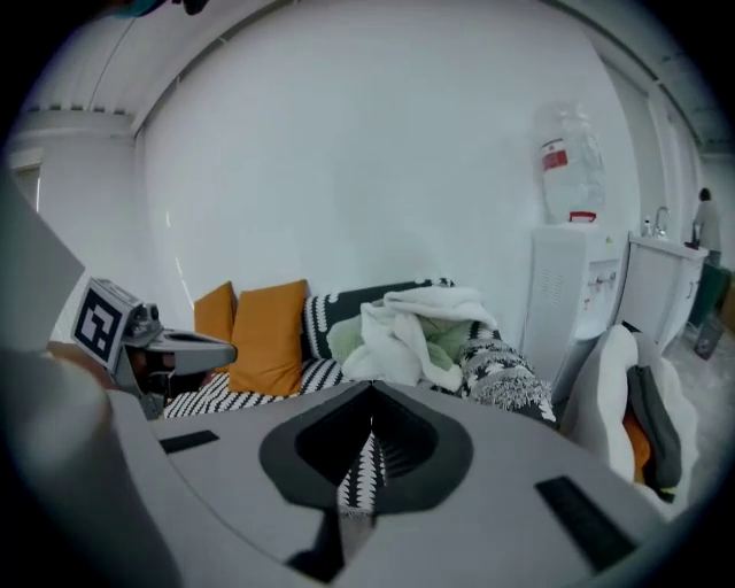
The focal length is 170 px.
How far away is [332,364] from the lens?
0.757 meters

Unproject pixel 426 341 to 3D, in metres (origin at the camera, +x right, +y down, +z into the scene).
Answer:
(0.162, 0.131, 0.469)

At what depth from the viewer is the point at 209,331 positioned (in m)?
0.815

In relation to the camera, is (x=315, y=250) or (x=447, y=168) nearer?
(x=447, y=168)

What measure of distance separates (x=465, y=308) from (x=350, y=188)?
616 mm

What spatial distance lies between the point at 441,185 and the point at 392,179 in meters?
0.196

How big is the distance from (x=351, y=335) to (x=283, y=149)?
0.868 metres

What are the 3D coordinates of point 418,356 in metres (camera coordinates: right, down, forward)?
(0.129, 0.161, 0.432)

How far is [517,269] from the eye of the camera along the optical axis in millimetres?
631

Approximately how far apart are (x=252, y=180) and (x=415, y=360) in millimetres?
1047

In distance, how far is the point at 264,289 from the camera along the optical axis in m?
0.799

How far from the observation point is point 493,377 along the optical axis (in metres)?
0.296

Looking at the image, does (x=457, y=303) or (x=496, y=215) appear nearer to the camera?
(x=457, y=303)

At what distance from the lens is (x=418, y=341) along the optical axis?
43.4cm

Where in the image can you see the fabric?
(365,471)

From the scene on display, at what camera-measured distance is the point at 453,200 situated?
59.8 cm

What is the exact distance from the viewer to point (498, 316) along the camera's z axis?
718 mm

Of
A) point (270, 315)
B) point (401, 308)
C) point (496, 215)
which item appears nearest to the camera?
point (401, 308)
